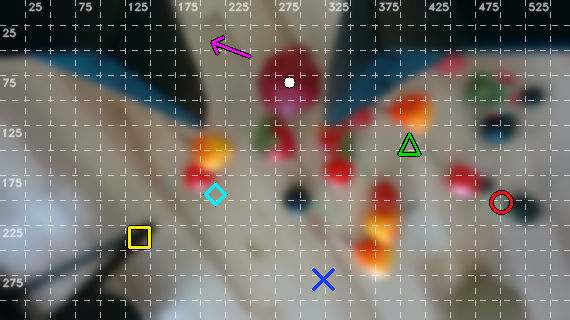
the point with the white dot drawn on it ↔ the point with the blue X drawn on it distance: 0.199 m
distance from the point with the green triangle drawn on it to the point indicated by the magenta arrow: 0.183 m
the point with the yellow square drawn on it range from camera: 0.264 m
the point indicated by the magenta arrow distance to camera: 0.231 m
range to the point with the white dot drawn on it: 0.199 m
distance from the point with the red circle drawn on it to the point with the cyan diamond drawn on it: 0.258 m
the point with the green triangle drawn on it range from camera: 0.246 m
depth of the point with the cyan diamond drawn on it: 0.270 m
